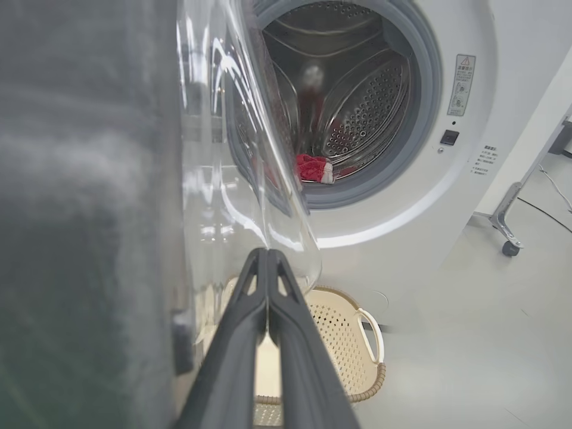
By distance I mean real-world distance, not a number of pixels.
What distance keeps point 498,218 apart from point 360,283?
0.86 m

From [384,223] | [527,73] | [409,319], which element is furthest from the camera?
[409,319]

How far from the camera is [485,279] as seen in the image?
98.8 cm

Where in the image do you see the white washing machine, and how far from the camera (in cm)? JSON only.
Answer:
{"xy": [414, 196], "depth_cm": 52.0}

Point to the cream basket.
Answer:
[349,333]

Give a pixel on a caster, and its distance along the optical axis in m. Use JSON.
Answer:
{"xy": [510, 247], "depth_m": 1.102}

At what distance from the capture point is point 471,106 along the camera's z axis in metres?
0.44

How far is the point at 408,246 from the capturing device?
1.893 feet

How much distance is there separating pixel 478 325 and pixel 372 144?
64.6cm

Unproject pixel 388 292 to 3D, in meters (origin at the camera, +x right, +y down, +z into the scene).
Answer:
(0.234, 0.178, 0.665)

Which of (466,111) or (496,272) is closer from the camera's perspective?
(466,111)

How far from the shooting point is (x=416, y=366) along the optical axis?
652 millimetres

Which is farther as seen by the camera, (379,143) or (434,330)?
(434,330)

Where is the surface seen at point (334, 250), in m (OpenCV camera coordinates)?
(0.100, 0.074, 0.599)

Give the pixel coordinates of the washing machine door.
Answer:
(10,209)

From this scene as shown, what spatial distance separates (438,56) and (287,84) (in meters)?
0.40

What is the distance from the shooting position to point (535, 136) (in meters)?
1.02

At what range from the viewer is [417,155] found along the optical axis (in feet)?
1.59

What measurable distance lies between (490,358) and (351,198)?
59.3 centimetres

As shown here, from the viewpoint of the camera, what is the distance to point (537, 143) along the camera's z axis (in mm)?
1034

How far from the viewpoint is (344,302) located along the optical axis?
1.874ft
